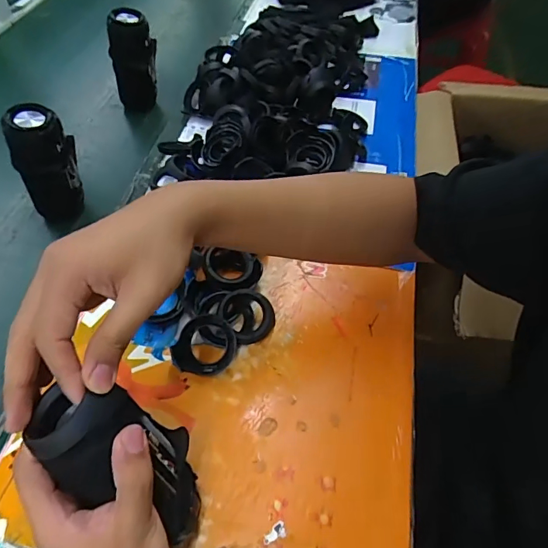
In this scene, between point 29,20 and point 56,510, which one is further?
point 29,20

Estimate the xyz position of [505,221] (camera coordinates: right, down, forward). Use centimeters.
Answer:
(19.6, -4.4, 38.7)

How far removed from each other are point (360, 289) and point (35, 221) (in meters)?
0.460

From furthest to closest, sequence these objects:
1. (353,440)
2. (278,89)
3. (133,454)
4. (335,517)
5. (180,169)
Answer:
1. (278,89)
2. (180,169)
3. (353,440)
4. (335,517)
5. (133,454)

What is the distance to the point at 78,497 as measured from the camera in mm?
294

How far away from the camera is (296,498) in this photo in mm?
397

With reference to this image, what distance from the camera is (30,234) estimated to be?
23.96 inches

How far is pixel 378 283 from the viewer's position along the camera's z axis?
1.787 ft

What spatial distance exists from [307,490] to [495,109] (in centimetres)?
88.5

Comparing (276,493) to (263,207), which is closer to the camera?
(263,207)

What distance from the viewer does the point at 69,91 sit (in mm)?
1095

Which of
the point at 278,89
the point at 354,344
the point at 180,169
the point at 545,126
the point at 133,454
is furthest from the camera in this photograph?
the point at 545,126

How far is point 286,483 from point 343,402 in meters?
0.097

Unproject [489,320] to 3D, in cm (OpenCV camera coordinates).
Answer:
(33.0, 7.1, 69.7)

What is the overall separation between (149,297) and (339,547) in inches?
10.44

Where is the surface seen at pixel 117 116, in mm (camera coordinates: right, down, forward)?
(-280, -281, 787)

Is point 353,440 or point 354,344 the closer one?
point 353,440

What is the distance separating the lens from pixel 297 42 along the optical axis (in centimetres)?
82.3

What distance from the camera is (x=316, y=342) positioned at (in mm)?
498

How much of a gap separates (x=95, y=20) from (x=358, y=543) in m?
1.129

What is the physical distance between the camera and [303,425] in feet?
1.438

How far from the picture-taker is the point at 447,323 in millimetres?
945

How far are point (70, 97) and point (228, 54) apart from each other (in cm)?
52.4
